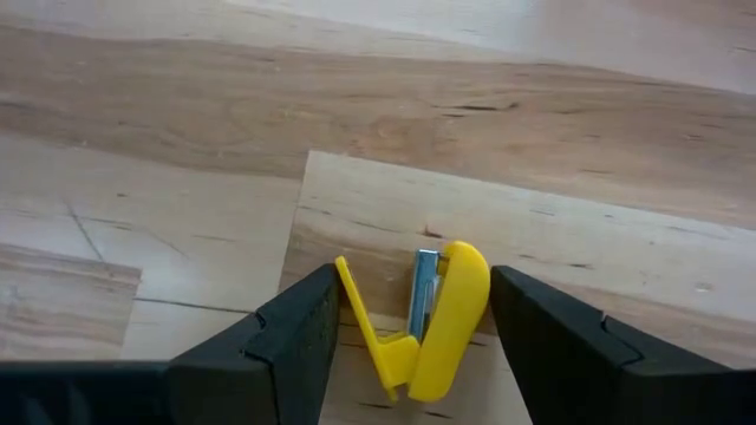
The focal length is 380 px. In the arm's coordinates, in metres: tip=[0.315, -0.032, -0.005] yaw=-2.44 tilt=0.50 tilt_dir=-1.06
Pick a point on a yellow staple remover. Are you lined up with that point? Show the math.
Yellow staple remover: pixel (450, 313)
Where the gripper would land: (416, 282)
Error right in the picture ≈ 0.006 m
Error up in the picture ≈ -0.008 m
Picture right, in the arm's axes = (cos(yaw), sin(yaw)) = (cos(-2.44), sin(-2.44)) = (-0.764, -0.645)
Picture up, in the arm's axes = (-sin(yaw), cos(yaw)) = (0.645, -0.764)
Move = error right × picture right + error up × picture up = 0.006 × (-0.764, -0.645) + (-0.008) × (0.645, -0.764) = (-0.010, 0.002) m
Target = tip + move = (0.315, -0.032) + (-0.010, 0.002) = (0.305, -0.030) m
Distance to move = √((-0.010)² + 0.002²) = 0.010 m
Lined up (within 0.02 m)? 0.010 < 0.02, so yes
